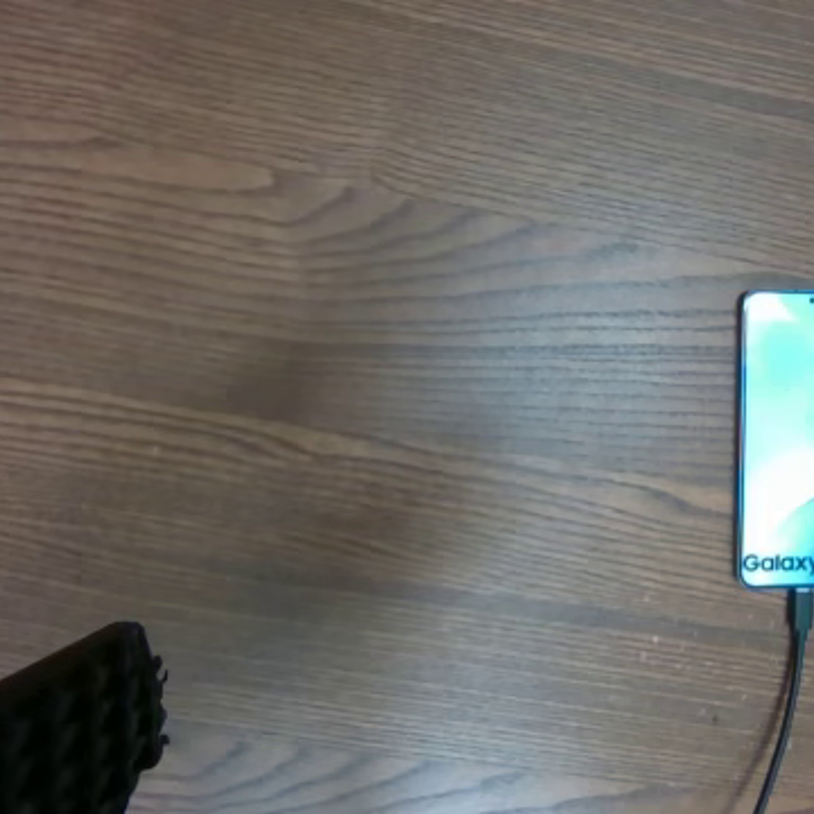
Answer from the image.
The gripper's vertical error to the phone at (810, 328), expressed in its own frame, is 6cm down.
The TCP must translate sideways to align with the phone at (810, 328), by 15cm right.
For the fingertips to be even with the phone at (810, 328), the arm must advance 29cm.
